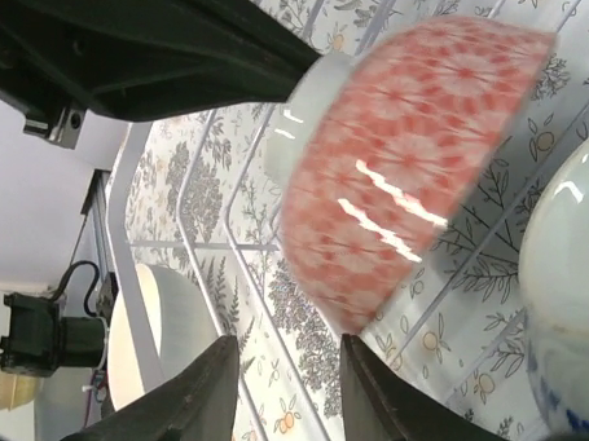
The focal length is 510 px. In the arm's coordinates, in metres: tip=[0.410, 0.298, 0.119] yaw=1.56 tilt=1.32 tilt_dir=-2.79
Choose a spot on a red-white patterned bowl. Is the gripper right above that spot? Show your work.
Red-white patterned bowl: at (405, 139)
Spot straight below the gripper: (491, 366)
Error right in the picture ~ 0.047 m (as if seen from straight overhead; perspective puts the point's pixel left of the landing spot)
Error up in the picture ~ 0.046 m
Picture right, in the arm's axes = (cos(yaw), sin(yaw)) = (cos(1.56), sin(1.56)) = (0.011, 1.000)
Picture up, in the arm's axes = (-sin(yaw), cos(yaw)) = (-1.000, 0.011)
Move = error right * picture right + error up * picture up = 0.047 * (0.011, 1.000) + 0.046 * (-1.000, 0.011) = (-0.045, 0.048) m
Goal = tip + move = (0.410, 0.298) + (-0.045, 0.048) = (0.365, 0.346) m
Length of the move = sqrt((-0.045)**2 + 0.048**2) = 0.066 m
Lined up (within 0.02 m)? 0.066 >= 0.02, so no
